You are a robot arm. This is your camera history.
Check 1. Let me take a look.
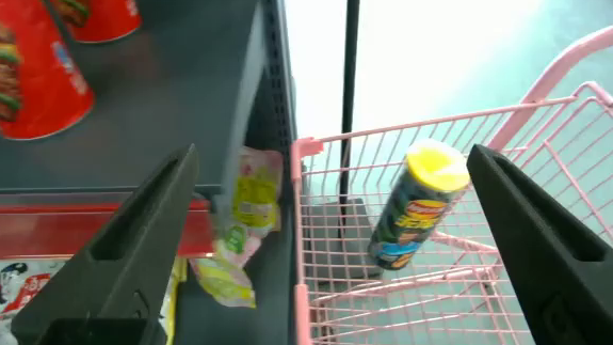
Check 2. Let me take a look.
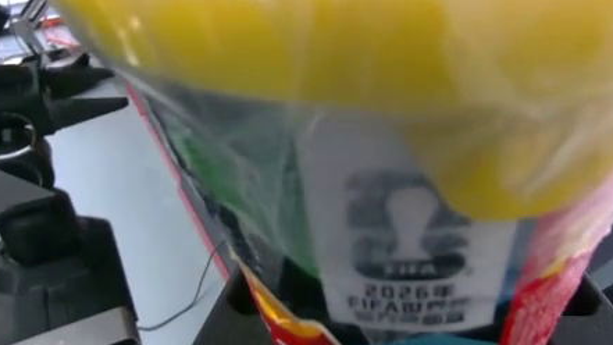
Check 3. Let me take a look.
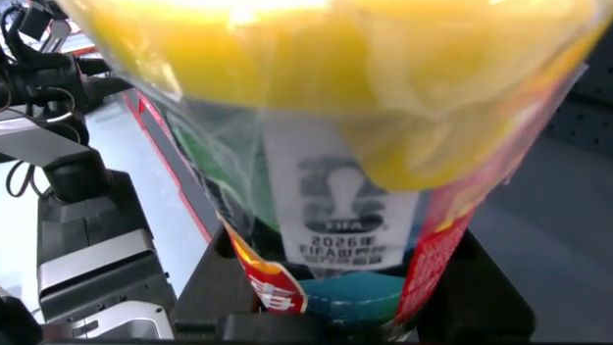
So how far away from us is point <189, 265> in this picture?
Maybe 118.2cm.
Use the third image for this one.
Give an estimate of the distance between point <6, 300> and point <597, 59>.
Best guess: 61.0cm.
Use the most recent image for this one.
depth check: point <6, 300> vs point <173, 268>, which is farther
It's point <173, 268>.
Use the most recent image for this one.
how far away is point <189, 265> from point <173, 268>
Just about 5.9cm.
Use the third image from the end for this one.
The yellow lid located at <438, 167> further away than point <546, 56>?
no
